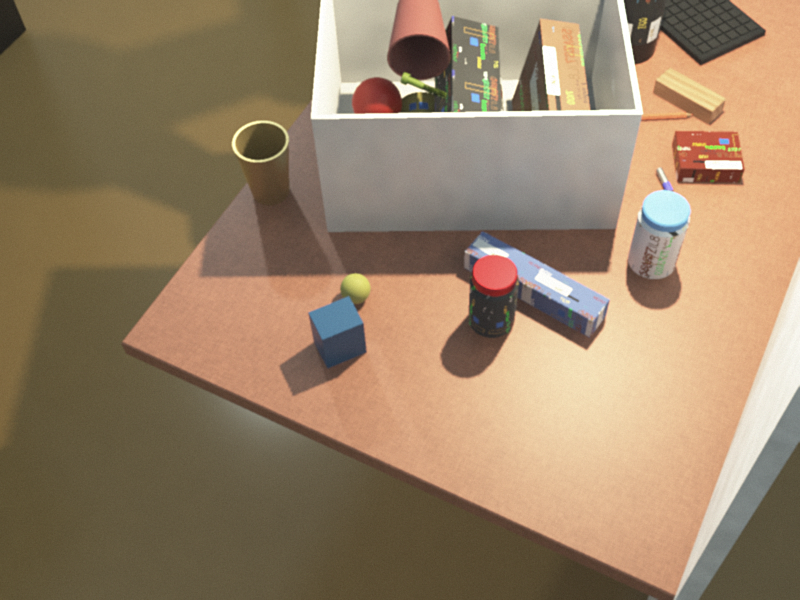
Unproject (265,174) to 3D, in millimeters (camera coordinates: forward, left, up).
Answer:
(1379, 183, 171)

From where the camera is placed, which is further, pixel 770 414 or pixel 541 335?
pixel 541 335

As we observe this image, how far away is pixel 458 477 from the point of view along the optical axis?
1.196 m

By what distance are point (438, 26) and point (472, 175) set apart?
8.26 inches

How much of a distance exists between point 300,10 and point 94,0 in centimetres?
57.5

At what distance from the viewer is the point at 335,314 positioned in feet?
4.106

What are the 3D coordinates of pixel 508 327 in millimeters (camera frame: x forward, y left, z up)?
(1292, -138, -35)

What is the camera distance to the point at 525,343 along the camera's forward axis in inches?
51.14

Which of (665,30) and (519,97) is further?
(665,30)

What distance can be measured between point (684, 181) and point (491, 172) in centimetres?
31.7

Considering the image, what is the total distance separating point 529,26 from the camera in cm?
148.4

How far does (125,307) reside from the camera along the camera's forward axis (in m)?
2.191

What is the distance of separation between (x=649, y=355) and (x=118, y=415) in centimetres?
117.3

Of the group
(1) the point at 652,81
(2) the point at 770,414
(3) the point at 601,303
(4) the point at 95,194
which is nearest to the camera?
(2) the point at 770,414

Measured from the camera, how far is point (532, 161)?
4.237 ft

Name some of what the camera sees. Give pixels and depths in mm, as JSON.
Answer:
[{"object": "cup", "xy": [418, 49], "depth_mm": 1412}, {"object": "bolt", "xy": [422, 86], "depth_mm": 1346}]

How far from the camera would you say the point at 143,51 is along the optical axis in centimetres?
265.9

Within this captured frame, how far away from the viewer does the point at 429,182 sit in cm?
132.7
